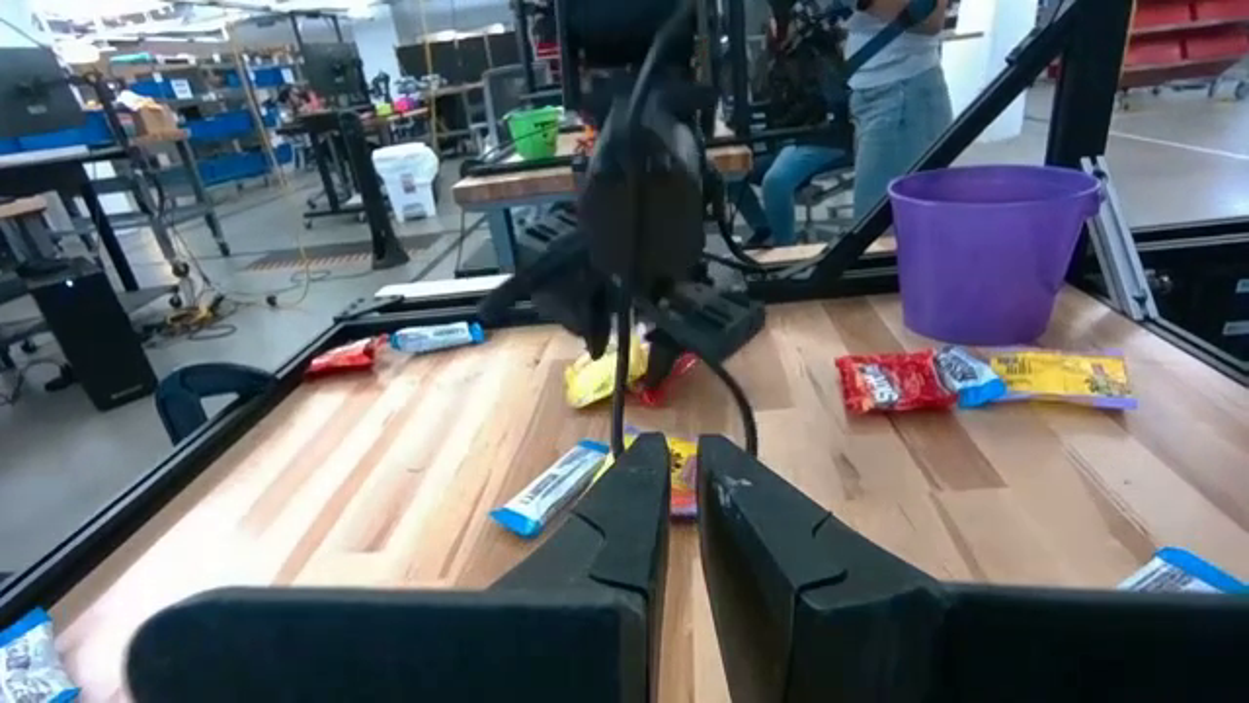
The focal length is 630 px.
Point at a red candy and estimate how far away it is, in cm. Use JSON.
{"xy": [890, 381], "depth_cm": 44.4}
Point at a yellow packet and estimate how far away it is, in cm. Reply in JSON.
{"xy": [1047, 373], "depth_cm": 42.6}
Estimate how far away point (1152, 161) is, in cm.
379.9
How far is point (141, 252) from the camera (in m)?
4.471
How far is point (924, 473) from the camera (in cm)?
36.8
